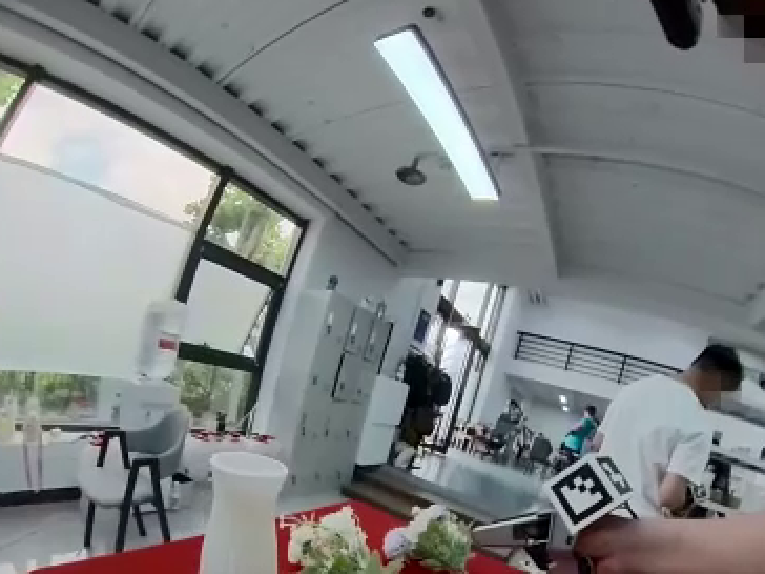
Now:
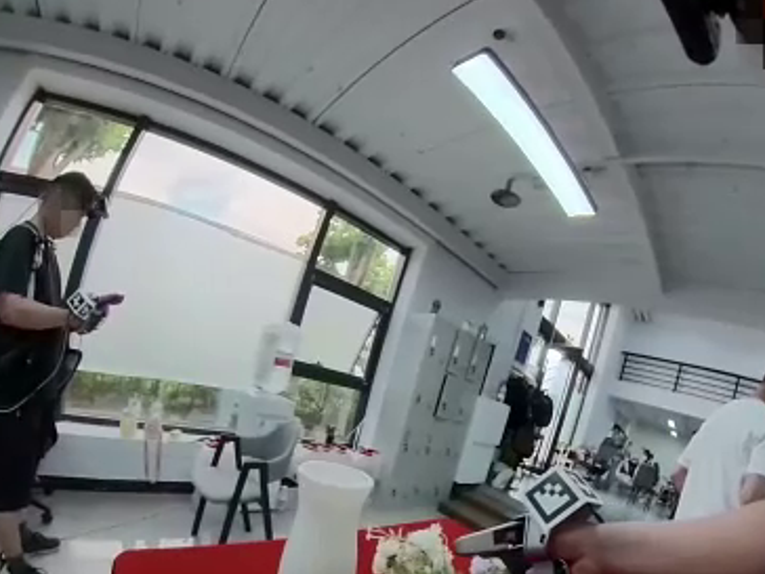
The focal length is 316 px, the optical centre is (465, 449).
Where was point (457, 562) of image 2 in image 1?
[371, 541]
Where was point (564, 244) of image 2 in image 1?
[465, 226]
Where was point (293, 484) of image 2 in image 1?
[185, 479]
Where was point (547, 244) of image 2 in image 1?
[449, 225]
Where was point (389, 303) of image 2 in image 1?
[283, 278]
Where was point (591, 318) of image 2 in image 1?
[489, 298]
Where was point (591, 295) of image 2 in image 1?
[490, 276]
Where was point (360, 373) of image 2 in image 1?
[251, 353]
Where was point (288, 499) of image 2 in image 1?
[183, 496]
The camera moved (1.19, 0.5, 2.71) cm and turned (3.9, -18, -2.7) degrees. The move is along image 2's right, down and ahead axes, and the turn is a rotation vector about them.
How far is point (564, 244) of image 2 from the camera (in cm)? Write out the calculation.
Same point in image 1: (465, 226)
Lens distortion: too large to triangulate
Estimated depth: about 267.9 cm
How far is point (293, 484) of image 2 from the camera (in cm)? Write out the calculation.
Same point in image 1: (185, 479)
Lens distortion: too large to triangulate
Estimated depth: about 235.7 cm
